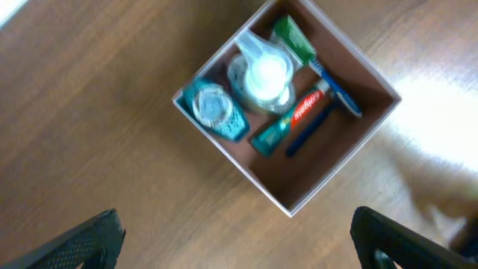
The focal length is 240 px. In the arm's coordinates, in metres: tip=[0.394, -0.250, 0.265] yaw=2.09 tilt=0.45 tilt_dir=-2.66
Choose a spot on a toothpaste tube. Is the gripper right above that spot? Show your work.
Toothpaste tube: pixel (266, 141)
Where the gripper would land: (235, 163)
Error right in the image ≈ 0.045 m
Error up in the image ≈ 0.024 m
Image right, in the arm's axes = (cos(yaw), sin(yaw)) = (cos(2.09), sin(2.09)) = (-0.496, 0.868)
Image up, in the arm's axes = (-sin(yaw), cos(yaw)) = (-0.868, -0.496)
Move = error right × image right + error up × image up = 0.045 × (-0.496, 0.868) + 0.024 × (-0.868, -0.496) = (-0.043, 0.027) m
Target = tip + move = (0.394, -0.250) + (-0.043, 0.027) = (0.351, -0.223) m
Distance to move = √((-0.043)² + 0.027²) = 0.051 m
Lined up (within 0.02 m)? 0.051 ≥ 0.02, so no
